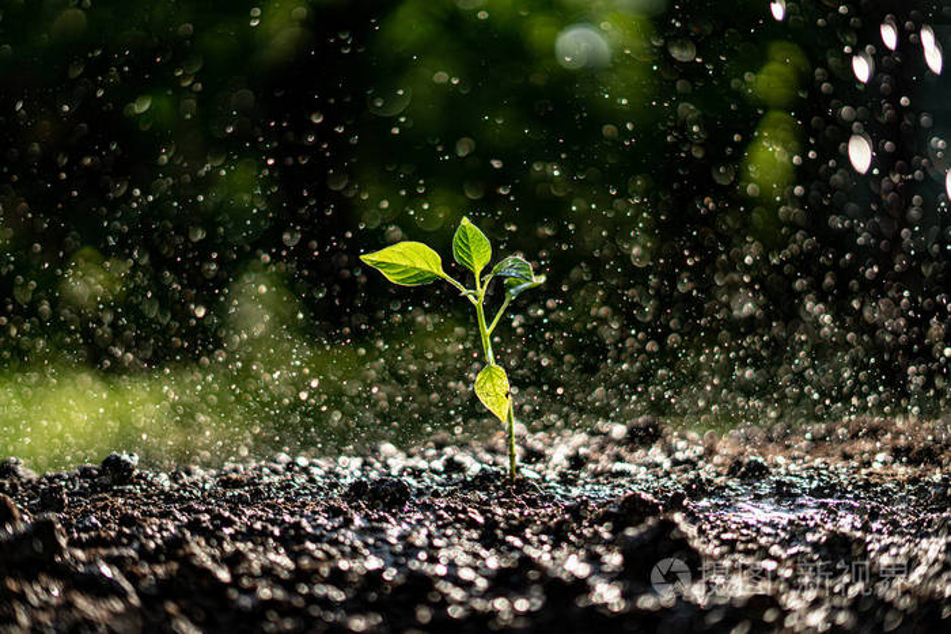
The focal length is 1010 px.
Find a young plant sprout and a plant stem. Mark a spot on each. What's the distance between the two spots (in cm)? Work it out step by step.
Young plant sprout: at (472, 258), depth ~ 51.5 cm
Plant stem: at (482, 323), depth ~ 51.0 cm
Gap in the image plane ~ 3.4 cm
Depth gap = 51.5 - 51.0 = 0.5 cm
Straight-line distance = sqrt(gap in the image plane**2 + depth gap**2) = sqrt(3.4**2 + 0.5**2) = 3.4 cm
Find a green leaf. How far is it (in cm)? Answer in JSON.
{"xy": [406, 264], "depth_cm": 50.2}
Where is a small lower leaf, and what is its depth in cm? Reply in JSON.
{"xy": [493, 391], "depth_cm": 48.4}
